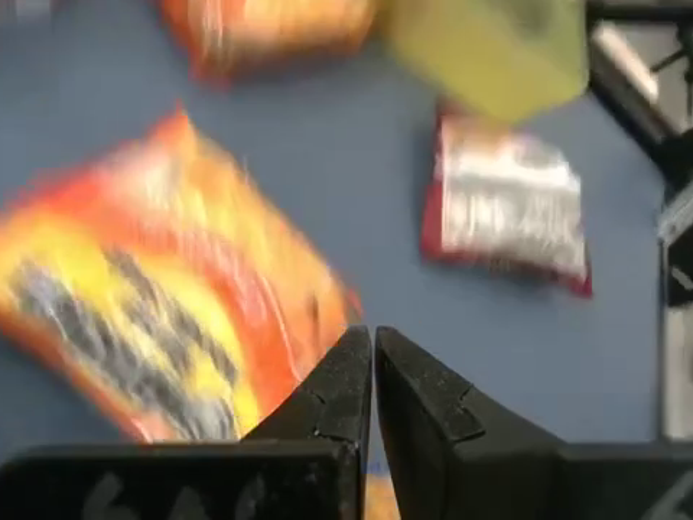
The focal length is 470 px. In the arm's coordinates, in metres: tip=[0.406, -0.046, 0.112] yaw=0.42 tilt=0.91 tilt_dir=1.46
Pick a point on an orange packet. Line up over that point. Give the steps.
Orange packet: pixel (152, 317)
Where the gripper would land: (237, 387)
Gap right in the picture ≈ -0.034 m
Gap up in the picture ≈ 0.022 m
Picture right, in the arm's axes = (cos(yaw), sin(yaw)) = (cos(0.42), sin(0.42)) = (0.913, 0.408)
Picture up, in the arm's axes = (-sin(yaw), cos(yaw)) = (-0.408, 0.913)
Move = gap right * picture right + gap up * picture up = -0.034 * (0.913, 0.408) + 0.022 * (-0.408, 0.913) = (-0.040, 0.006) m
Goal = tip + move = (0.406, -0.046) + (-0.040, 0.006) = (0.366, -0.040) m
Length of the move = sqrt((-0.040)^2 + 0.006^2) = 0.040 m
Already lined up (within 0.02 m)? 0.040 >= 0.02, so no
